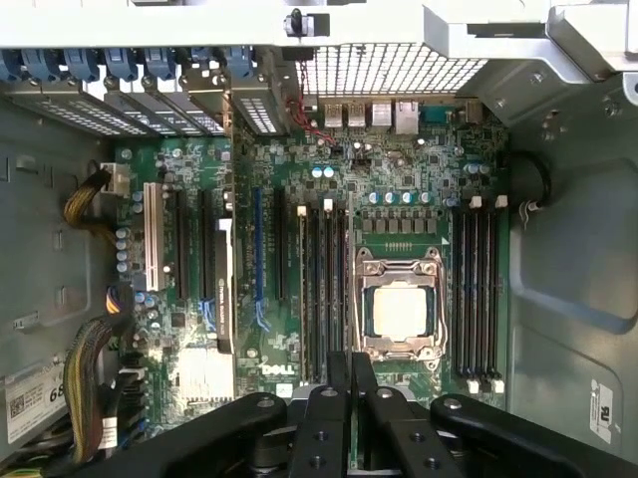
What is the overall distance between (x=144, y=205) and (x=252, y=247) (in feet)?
0.324

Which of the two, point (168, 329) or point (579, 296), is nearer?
point (579, 296)

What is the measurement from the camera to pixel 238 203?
0.259 metres

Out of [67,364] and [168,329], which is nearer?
[67,364]

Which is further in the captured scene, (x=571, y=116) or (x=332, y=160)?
(x=332, y=160)

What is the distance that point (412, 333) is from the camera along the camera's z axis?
31.7 centimetres

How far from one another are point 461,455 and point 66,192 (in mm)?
288

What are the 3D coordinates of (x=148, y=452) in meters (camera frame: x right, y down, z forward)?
(-0.034, 0.042, 0.079)

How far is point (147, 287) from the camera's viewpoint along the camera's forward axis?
309 millimetres

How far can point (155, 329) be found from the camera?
0.325m

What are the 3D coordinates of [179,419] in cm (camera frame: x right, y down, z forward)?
(-11.6, 14.8, 32.7)

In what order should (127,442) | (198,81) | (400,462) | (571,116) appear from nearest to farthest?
1. (400,462)
2. (198,81)
3. (571,116)
4. (127,442)

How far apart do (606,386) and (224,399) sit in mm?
265

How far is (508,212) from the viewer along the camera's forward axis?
0.318 m

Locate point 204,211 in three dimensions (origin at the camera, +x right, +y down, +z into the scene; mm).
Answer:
(-91, -26, 316)

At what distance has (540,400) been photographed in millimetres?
277

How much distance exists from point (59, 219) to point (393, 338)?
26.0 centimetres

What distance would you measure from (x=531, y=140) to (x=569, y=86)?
0.342 ft

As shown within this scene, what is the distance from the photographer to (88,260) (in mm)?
295

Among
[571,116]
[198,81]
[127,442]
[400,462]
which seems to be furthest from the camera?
[127,442]

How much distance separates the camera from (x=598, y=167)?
216 millimetres

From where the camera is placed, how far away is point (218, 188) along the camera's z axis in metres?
0.321

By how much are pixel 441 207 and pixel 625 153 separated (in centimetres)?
13.7
